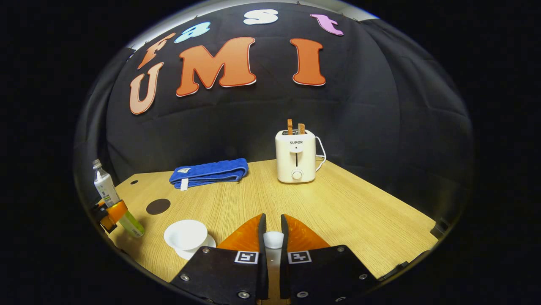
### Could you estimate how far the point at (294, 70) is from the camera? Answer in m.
The depth is 0.487 m.

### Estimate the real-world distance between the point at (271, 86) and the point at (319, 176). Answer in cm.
Estimated: 45.6 cm.

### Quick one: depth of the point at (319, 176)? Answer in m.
Looks like 0.448 m.

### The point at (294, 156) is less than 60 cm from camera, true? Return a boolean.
True

